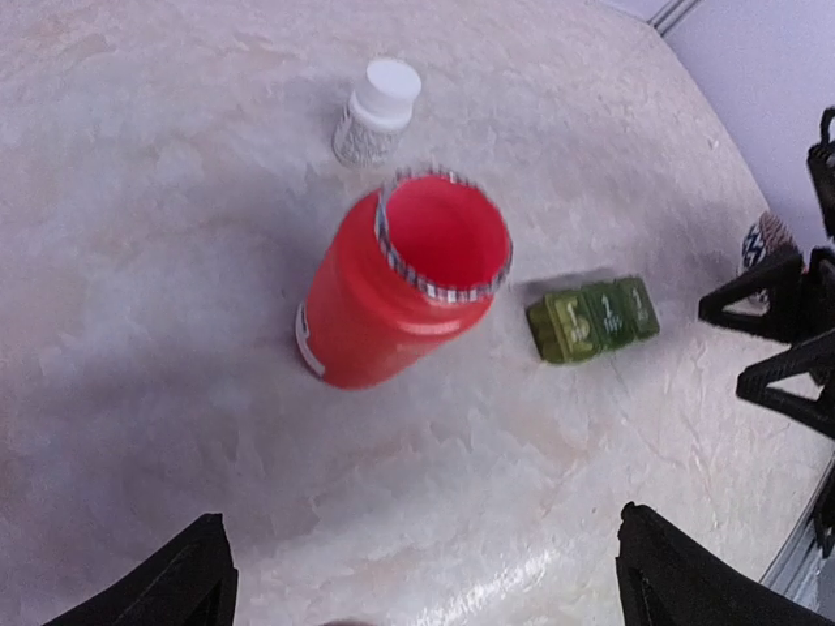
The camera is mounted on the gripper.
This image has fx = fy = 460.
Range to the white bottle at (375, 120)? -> approx. 21.3 centimeters
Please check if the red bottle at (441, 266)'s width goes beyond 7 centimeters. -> no
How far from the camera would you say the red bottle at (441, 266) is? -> approx. 13.8 centimeters
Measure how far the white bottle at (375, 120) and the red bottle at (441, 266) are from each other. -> approx. 11.3 centimeters
